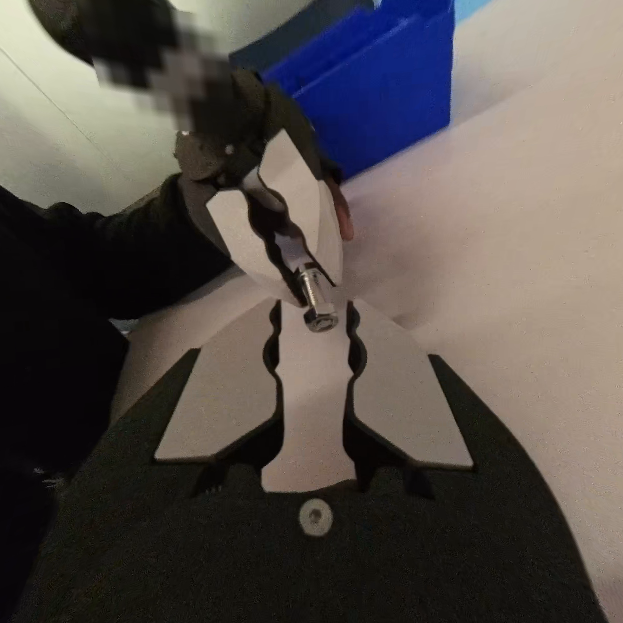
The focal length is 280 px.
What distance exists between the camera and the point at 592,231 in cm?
17.4

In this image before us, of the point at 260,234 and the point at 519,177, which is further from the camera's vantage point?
the point at 519,177

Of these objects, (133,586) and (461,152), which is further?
(461,152)

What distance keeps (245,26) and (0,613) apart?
140.3cm

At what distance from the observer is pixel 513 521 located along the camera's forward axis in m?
0.050

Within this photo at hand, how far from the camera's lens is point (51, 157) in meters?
1.100

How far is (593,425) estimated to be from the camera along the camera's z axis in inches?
4.83

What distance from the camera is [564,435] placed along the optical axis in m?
0.125

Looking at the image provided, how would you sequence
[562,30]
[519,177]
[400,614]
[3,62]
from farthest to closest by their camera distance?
[3,62], [562,30], [519,177], [400,614]

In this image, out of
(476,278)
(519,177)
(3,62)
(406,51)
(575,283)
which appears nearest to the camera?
(575,283)

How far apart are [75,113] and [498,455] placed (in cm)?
150.2

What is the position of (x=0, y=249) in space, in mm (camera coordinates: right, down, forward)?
(-252, -49, 232)

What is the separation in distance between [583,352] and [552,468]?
0.060 m

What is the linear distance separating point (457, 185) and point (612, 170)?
0.096m

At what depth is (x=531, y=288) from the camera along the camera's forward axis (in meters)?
0.170

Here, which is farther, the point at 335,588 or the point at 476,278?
the point at 476,278

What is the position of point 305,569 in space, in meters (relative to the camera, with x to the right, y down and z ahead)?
(-0.001, 0.039, 0.042)

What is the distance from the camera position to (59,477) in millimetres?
214

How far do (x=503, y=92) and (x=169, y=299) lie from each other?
17.03 inches

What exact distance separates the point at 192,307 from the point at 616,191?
0.369 m

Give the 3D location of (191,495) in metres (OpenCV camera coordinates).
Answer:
(-0.024, 0.036, 0.054)

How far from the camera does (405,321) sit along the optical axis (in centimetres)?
19.5

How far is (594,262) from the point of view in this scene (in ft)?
0.535
